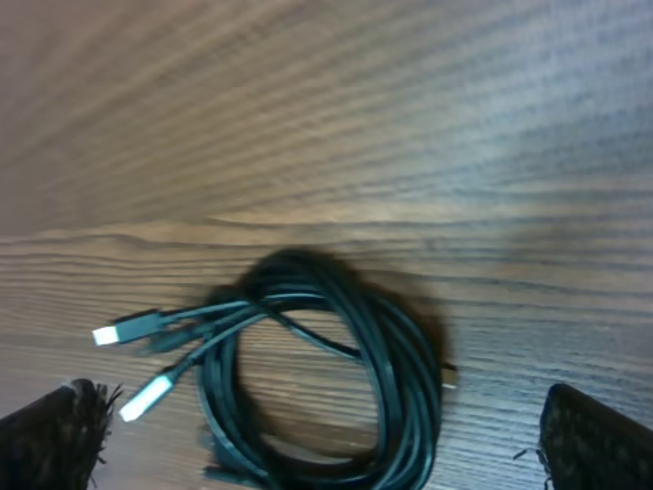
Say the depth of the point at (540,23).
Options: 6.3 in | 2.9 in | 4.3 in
6.3 in
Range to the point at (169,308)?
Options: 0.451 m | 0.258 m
0.258 m
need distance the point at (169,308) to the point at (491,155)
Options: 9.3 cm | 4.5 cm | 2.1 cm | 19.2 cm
19.2 cm
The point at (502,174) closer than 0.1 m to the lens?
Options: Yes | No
No
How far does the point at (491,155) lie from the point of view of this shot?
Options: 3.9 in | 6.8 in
6.8 in
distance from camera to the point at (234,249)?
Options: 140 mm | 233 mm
233 mm
